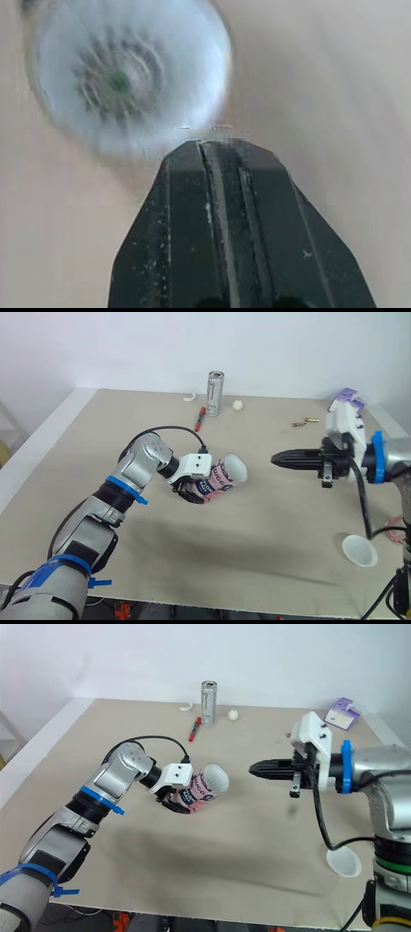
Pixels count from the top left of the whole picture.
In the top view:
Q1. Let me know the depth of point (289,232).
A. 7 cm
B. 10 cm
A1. A

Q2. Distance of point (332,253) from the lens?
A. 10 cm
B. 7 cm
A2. B

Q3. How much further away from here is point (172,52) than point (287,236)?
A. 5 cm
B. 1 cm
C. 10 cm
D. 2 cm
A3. C

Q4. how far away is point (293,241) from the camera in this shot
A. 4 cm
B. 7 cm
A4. B

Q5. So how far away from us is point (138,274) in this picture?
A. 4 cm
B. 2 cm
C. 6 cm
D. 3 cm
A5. C

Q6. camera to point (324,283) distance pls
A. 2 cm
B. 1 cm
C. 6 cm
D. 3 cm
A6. C

